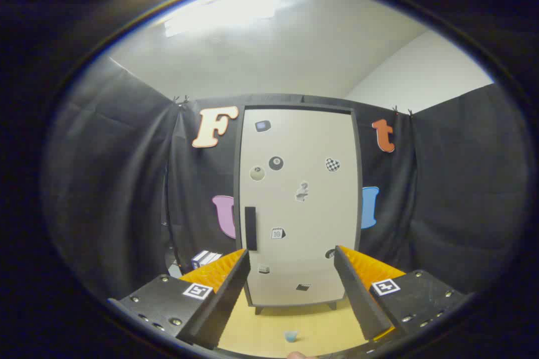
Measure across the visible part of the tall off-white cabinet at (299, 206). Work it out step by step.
Real size ≈ 35.6 cm
Endpoints: (239, 206), (359, 206)
Size in pixels = 359 - 239 = 120 px
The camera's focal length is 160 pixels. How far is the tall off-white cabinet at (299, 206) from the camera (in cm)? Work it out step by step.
Depth = focal length · real size / size in pixels = 160 · 35.6 / 120 = 47.5 cm
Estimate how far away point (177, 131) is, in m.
0.854
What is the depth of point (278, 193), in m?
0.457
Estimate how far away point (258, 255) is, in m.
0.454
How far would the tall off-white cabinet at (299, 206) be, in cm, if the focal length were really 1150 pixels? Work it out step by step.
Depth = focal length · real size / size in pixels = 1150 · 35.6 / 120 = 341.2 cm
